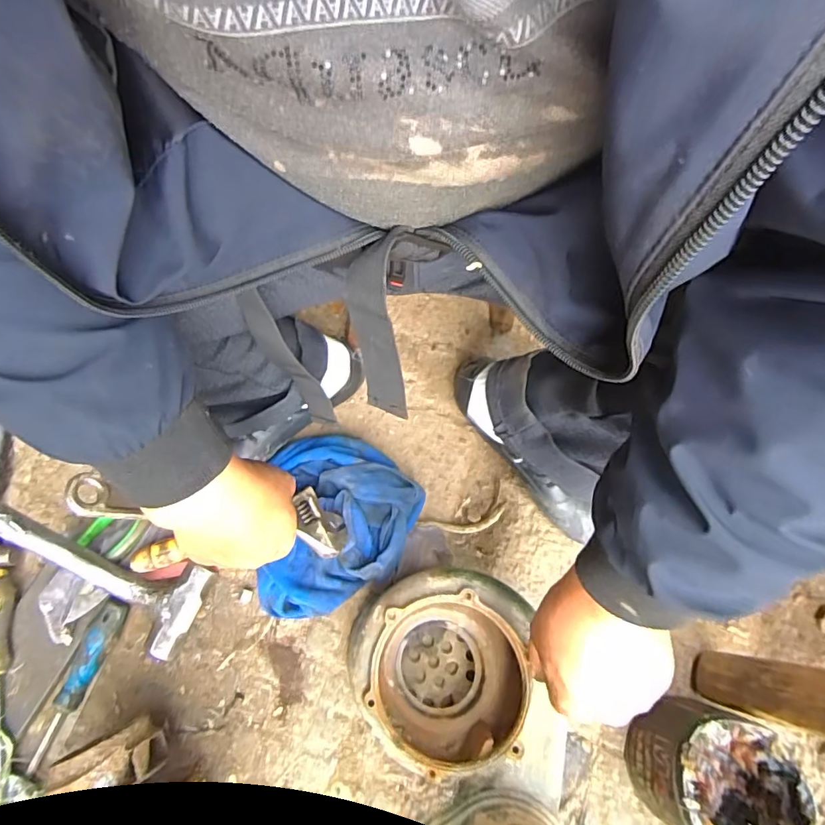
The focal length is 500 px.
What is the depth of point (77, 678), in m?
0.534
